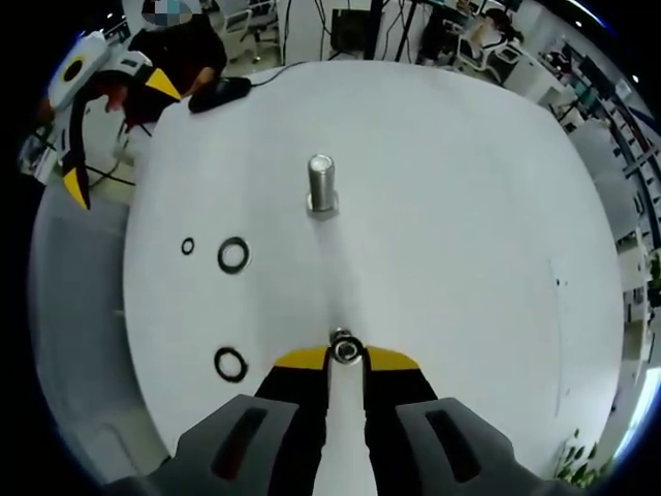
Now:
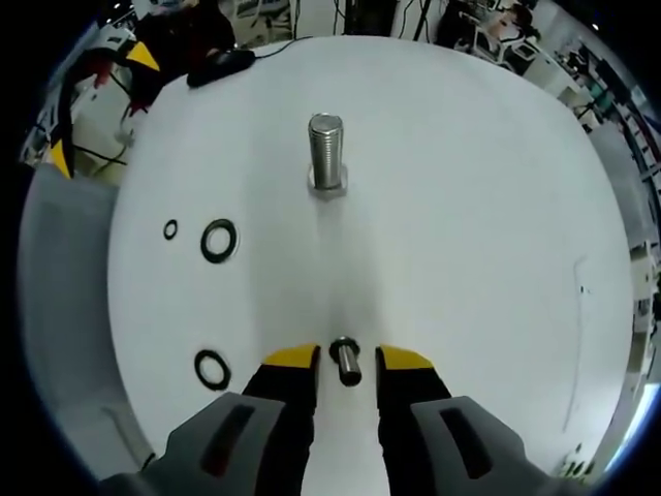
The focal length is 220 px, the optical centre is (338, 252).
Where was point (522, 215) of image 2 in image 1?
[492, 221]
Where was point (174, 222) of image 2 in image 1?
[190, 240]
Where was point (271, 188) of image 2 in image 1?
[275, 211]
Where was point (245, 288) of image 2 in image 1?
[258, 293]
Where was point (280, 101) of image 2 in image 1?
[277, 131]
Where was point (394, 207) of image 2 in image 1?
[376, 223]
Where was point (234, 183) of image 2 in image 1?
[244, 206]
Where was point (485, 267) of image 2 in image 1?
[457, 268]
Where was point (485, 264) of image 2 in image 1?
[457, 265]
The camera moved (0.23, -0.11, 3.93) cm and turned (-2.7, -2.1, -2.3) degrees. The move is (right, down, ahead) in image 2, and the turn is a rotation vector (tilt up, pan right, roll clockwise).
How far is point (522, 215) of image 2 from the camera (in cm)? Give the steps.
In image 1: (492, 221)
Lens distortion: too large to triangulate
Estimated depth ~ 16.7 cm
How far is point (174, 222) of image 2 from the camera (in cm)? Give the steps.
In image 1: (190, 240)
Lens distortion: too large to triangulate
Estimated depth ~ 15.6 cm
